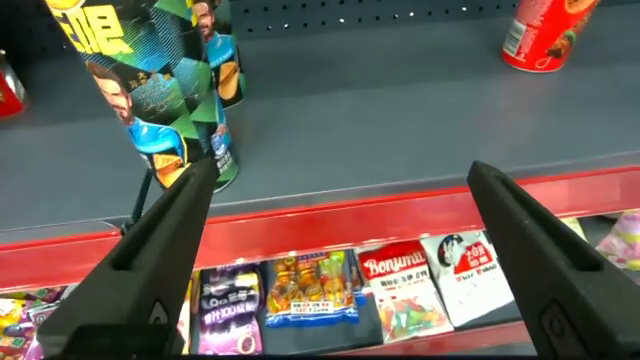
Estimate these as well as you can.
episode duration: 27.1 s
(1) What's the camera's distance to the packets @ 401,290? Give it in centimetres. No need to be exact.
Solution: 58
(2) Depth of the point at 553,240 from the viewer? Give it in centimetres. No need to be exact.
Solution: 9
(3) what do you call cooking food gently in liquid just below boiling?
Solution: simmering
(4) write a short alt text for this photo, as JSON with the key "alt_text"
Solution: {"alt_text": "Two black gripper fingers in front of a grey shelf with a red edge, with colorful packets below"}
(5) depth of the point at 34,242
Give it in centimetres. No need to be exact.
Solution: 24
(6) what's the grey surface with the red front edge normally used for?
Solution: displaying products
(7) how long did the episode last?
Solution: 27.1 s
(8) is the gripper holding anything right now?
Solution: No, the jaws are open with nothing between them.
